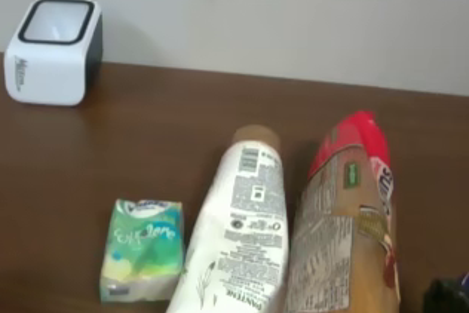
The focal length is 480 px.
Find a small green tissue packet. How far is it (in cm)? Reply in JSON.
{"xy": [144, 248], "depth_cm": 30.4}
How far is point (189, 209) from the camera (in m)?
0.390
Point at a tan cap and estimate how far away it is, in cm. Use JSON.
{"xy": [258, 135], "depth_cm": 39.1}
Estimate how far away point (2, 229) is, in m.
0.362
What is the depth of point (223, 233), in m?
0.312
